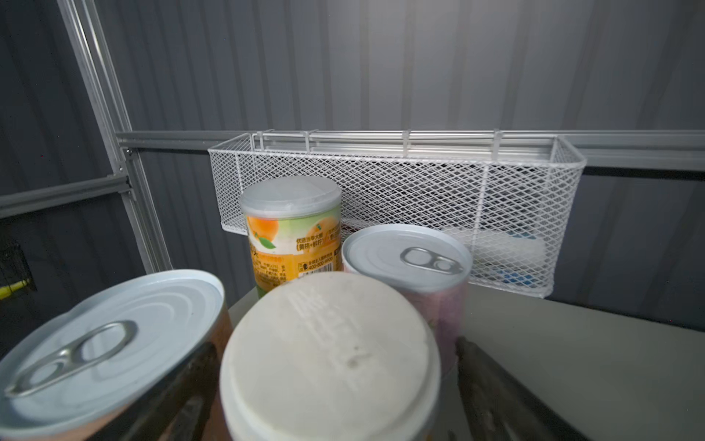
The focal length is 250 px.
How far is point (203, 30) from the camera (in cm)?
41.3
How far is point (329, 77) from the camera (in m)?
0.35
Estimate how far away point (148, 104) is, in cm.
53.1
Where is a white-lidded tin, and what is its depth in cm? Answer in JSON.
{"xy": [328, 355], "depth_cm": 7.0}
